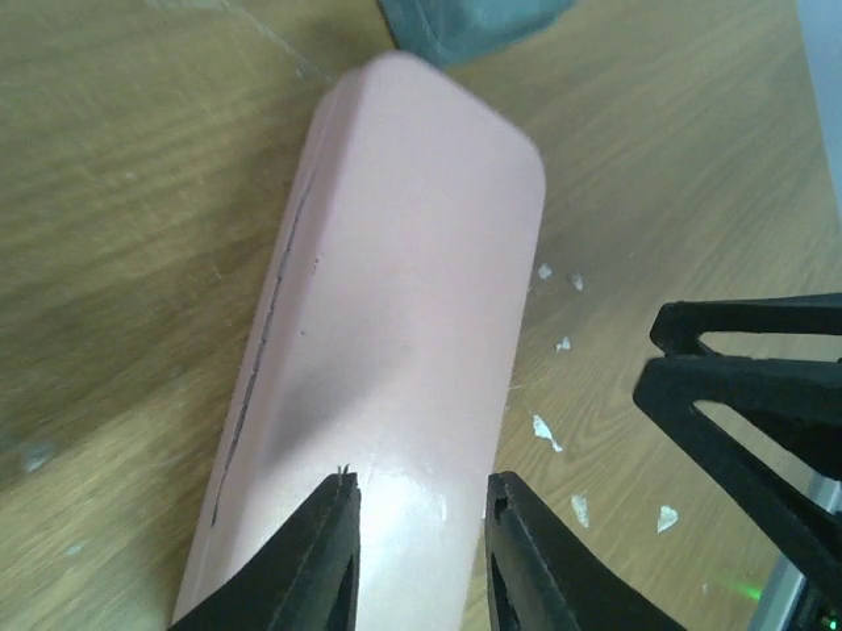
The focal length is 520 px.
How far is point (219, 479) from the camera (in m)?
0.122
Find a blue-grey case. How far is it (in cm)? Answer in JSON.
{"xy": [474, 24], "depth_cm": 14.2}
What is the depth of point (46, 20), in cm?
11.1
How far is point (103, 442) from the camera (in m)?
0.116
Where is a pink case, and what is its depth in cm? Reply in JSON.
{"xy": [395, 303], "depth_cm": 12.7}
